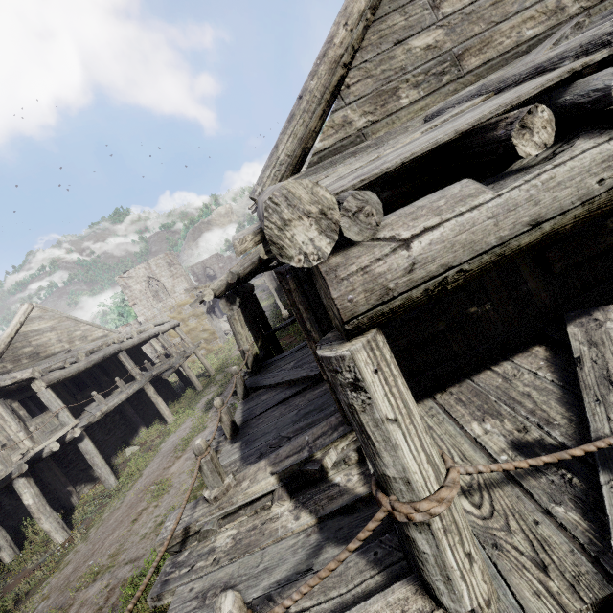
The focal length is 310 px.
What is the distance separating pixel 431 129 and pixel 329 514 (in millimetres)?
3731

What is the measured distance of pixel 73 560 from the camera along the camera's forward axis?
7926 mm

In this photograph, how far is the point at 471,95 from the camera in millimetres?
2855

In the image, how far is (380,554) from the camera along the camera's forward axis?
2428 millimetres

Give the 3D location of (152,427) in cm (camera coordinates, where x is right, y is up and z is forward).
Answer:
(-895, -705, 1784)

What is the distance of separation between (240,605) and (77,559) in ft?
31.1

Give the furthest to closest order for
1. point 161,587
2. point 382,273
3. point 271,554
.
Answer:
point 161,587 → point 271,554 → point 382,273

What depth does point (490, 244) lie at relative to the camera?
165 centimetres

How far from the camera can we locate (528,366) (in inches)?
137

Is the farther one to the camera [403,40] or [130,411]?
[130,411]

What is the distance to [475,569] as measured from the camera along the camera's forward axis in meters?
1.75

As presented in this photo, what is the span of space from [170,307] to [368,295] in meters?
33.3

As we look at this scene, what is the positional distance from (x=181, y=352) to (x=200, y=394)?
3491 millimetres

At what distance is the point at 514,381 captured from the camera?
11.1ft

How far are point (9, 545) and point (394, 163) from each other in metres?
15.8

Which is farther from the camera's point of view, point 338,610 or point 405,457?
point 338,610

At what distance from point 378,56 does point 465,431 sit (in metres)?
4.53

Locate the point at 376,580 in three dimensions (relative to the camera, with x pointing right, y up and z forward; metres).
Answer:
(0.52, -2.02, 2.26)

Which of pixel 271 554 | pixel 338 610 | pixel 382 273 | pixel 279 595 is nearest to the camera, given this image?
pixel 382 273

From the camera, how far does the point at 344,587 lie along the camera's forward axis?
2.34 metres

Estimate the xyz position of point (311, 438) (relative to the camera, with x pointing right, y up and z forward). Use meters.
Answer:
(0.07, -1.72, 4.01)

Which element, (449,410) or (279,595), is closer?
(279,595)

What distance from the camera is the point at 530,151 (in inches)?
69.6
